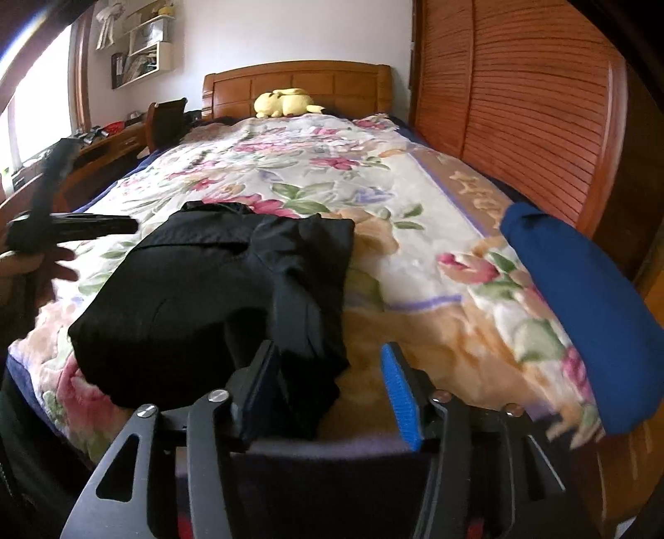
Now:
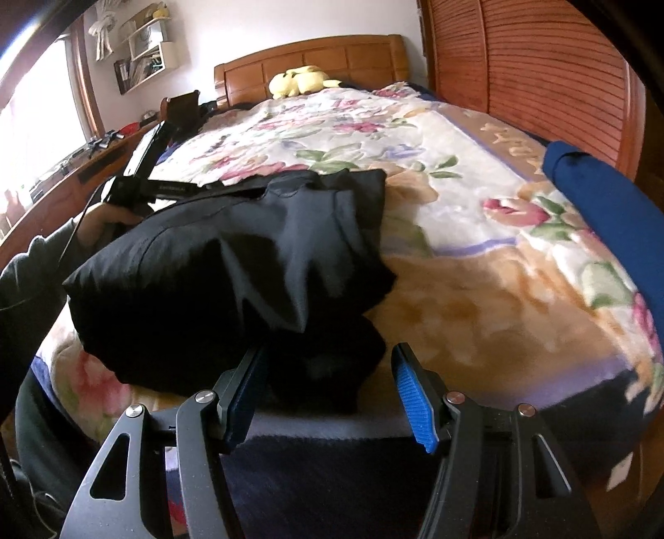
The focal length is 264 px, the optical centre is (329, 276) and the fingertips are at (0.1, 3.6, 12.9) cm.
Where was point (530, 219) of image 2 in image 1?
[480, 277]
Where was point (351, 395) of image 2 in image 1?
[313, 425]
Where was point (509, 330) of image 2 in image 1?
[442, 380]
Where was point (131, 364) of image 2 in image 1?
[129, 390]
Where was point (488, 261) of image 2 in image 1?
[433, 317]
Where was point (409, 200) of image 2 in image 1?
[372, 251]
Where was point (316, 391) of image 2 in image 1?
[287, 419]
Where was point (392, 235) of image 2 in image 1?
[353, 288]
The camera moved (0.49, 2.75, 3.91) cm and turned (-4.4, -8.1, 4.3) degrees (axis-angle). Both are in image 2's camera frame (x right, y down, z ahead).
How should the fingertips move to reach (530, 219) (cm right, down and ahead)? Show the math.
In image 1: (480, 277)
Lens distortion: too large to triangulate
Depth by eye ≈ 22.6 cm
Right of the camera ≈ 22.5 cm
Down from the camera ≈ -6.3 cm
Offset = (right, down, depth) - fingertips = (22.5, -6.3, 22.6) - (0.1, 3.6, 12.9) = (22.4, -9.9, 9.7) cm
Between the fingers? no
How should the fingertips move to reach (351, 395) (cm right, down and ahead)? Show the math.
In image 1: (313, 425)
Lens distortion: too large to triangulate
Depth by eye ≈ 13.3 cm
Right of the camera ≈ 1.2 cm
Down from the camera ≈ 6.5 cm
Offset = (right, down, depth) - fingertips = (1.2, 6.5, 13.3) - (0.1, 3.6, 12.9) = (1.1, 2.9, 0.4) cm
Between the fingers? no
